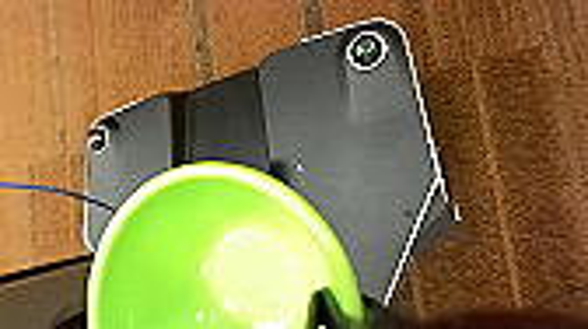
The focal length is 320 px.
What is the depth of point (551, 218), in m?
0.59
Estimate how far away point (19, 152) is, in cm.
116.2
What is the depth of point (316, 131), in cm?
46.5
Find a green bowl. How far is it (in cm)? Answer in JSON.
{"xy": [218, 253], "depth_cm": 16.9}
